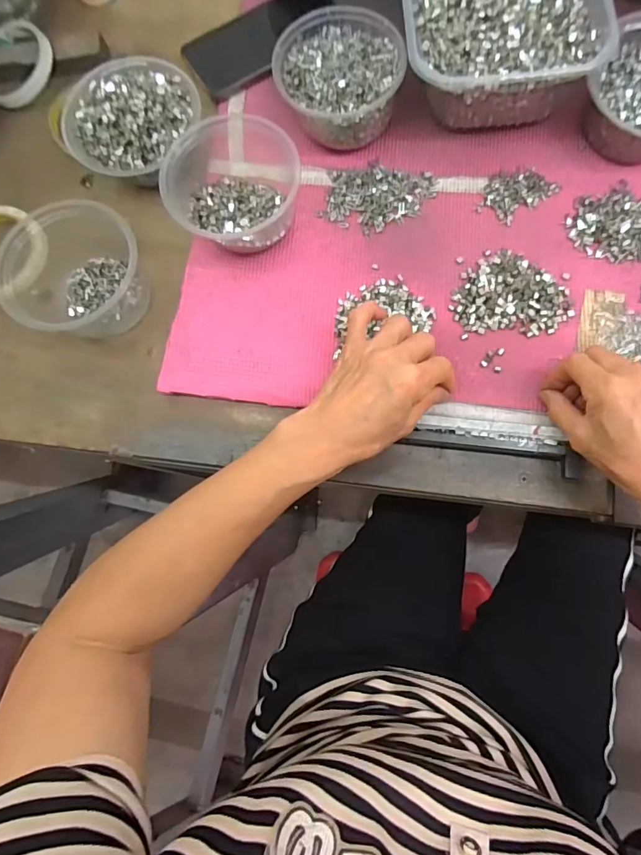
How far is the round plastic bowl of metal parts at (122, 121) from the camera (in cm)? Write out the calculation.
Edges: (60, 116), (201, 116)
Real size ~ 13.1 cm
Size in pixels = 201 - 60 = 141 px
Focal length ~ 450 px
Distance from the camera = focal length * real size / size in pixels = 450 * 13.1 / 141 = 41.8 cm
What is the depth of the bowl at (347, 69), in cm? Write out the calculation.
Edges: (341, 5), (340, 150)
Real size ~ 13.5 cm
Size in pixels = sqrt((341 - 340)**2 + (150 - 5)**2) = 145 px
Distance from the camera = focal length * real size / size in pixels = 450 * 13.5 / 145 = 41.9 cm
